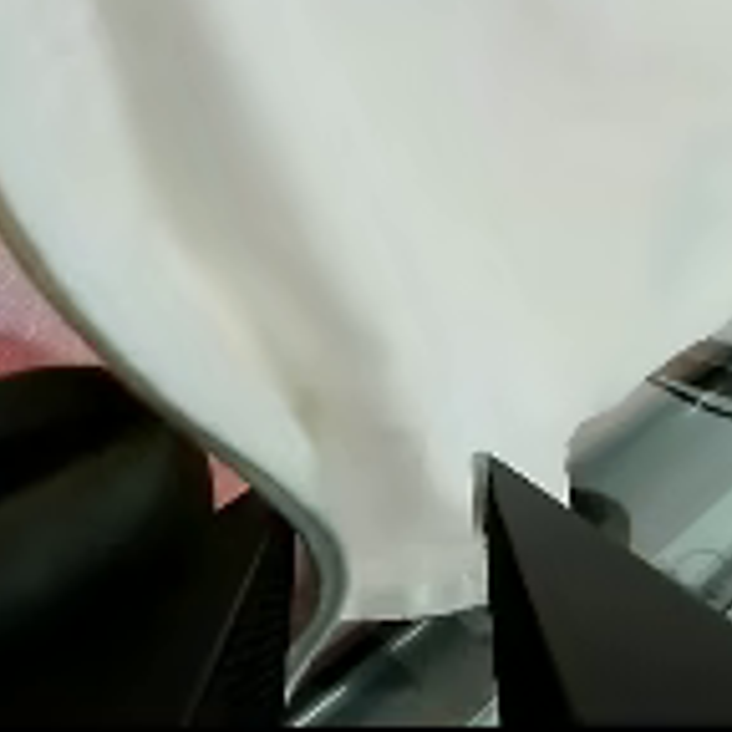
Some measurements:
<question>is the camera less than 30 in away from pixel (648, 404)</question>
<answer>yes</answer>
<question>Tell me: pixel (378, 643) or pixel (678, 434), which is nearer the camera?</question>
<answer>pixel (378, 643)</answer>
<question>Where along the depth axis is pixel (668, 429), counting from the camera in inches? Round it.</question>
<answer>15 in</answer>
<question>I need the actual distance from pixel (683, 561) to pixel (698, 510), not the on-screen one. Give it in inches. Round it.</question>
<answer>1 in</answer>
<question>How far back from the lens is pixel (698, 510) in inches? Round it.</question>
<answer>15 in</answer>
